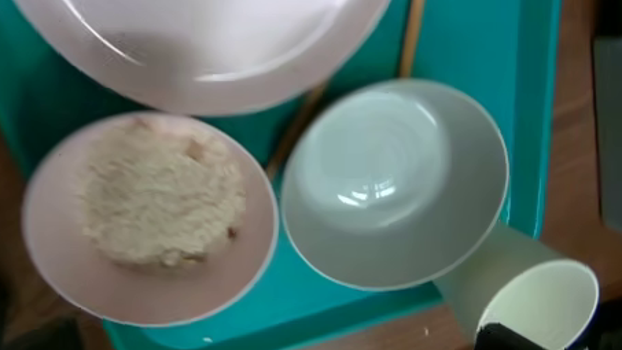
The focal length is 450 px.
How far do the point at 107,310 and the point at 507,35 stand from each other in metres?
0.278

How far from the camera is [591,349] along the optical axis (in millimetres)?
404

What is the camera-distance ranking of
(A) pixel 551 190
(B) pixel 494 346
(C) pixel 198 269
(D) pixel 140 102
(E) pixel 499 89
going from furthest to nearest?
(A) pixel 551 190
(E) pixel 499 89
(C) pixel 198 269
(D) pixel 140 102
(B) pixel 494 346

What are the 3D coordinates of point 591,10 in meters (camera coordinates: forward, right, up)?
(0.284, 0.170, 0.101)

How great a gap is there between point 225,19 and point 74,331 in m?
0.175

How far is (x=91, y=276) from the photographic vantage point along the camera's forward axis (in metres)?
0.236

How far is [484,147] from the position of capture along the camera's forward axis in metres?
0.247

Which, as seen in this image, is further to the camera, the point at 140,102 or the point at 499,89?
the point at 499,89

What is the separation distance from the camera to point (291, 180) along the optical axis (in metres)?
0.244

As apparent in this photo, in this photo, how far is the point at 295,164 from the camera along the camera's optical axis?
239mm

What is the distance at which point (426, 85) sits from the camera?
231 mm

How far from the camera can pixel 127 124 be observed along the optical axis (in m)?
0.221

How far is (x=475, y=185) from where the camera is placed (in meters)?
0.259

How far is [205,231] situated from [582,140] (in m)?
0.268

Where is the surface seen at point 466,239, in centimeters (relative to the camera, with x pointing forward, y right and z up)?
(26.0, 8.8, -3.7)

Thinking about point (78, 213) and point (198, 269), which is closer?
point (78, 213)

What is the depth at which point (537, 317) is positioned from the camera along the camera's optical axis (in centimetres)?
27.0

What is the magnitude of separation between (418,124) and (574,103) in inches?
4.90

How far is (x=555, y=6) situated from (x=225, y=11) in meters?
0.184

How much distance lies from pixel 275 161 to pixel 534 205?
7.32 inches

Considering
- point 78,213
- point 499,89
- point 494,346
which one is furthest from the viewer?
point 499,89

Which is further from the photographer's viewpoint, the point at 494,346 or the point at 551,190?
the point at 551,190

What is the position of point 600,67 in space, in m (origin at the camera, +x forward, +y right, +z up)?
(0.299, 0.185, 0.069)
